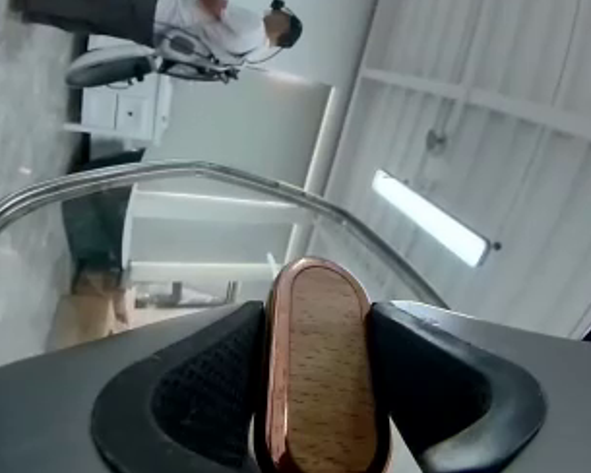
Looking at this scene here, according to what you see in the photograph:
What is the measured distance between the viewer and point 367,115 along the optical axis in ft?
9.84

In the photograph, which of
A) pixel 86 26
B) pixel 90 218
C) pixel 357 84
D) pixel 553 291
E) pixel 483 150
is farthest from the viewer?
pixel 357 84

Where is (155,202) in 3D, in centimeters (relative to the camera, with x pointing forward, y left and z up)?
(312.4, 154.8, 32.6)

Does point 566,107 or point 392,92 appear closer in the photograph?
point 566,107

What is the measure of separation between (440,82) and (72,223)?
11.097 ft

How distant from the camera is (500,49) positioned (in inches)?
59.43

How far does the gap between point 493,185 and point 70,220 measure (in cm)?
343.7

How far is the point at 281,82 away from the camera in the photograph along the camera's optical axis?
9.176ft

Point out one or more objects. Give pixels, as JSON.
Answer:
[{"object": "glass lid", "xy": [53, 260]}]

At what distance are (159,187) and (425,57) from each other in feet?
9.94

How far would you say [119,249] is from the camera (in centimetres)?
268.8

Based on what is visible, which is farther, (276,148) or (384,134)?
(276,148)

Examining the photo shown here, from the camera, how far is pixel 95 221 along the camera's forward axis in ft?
7.99

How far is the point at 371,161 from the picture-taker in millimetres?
2994

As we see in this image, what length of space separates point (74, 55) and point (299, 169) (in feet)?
8.48

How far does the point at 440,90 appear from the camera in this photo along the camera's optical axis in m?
1.90

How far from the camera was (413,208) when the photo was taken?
203.7 centimetres

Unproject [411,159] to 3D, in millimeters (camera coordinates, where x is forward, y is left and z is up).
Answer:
(2450, -1044, 656)
